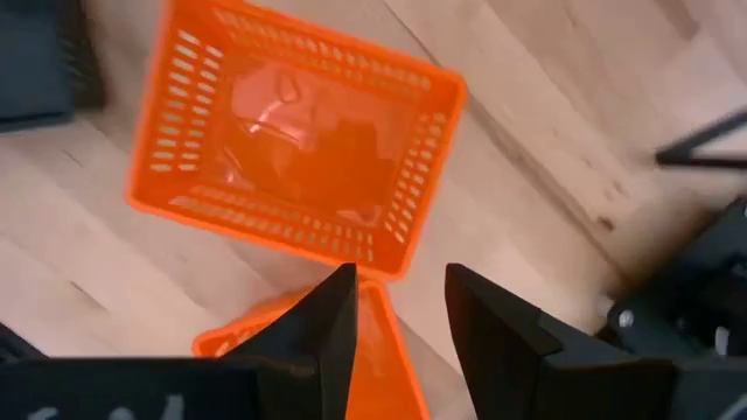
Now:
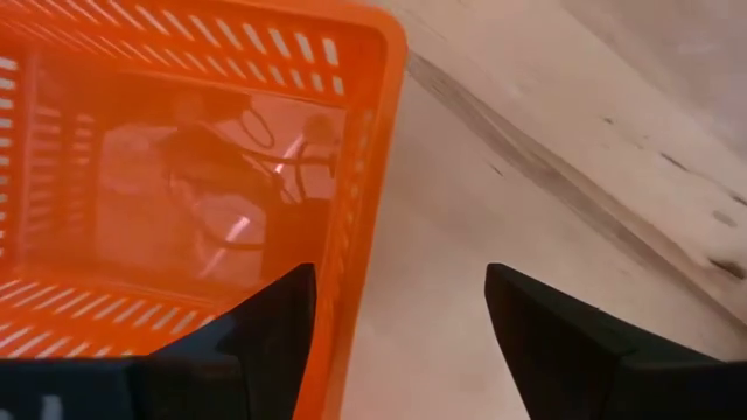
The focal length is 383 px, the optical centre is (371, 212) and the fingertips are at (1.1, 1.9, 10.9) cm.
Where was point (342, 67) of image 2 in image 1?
[430, 92]
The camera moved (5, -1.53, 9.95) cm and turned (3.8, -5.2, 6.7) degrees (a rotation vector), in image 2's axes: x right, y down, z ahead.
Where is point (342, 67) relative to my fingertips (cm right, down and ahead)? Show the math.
Same point in image 1: (430, 92)
Lens distortion: small
Without the rotation = (430, 92) rotated by (-3.8, 5.2, -6.7) degrees = (452, 110)
Shift in x = 452 − 342 = 110 px
Pixels from centre = 452 − 371 = 81 px
Depth = (focal length × move right − pixels from centre × move ahead) / shift = (383 × 5 − 81 × 9.95) / 110 = (1915 − 805.95) / 110 = 1109.05 / 110 = 10.1 cm
Right of the camera = (x − centre x) × depth / focal length = (342 − 371) × 10.1 / 383 = -0.8 cm
Down from the camera = (y − centre y) × depth / focal length = (67 − 212) × 10.1 / 383 = -3.8 cm
From the fingertips = (right, down, depth) − fingertips = (-0.8, -3.8, 10.1) − (1.1, 1.9, 10.9) = (-1.9, -5.7, -0.8) cm
Between the fingers? no
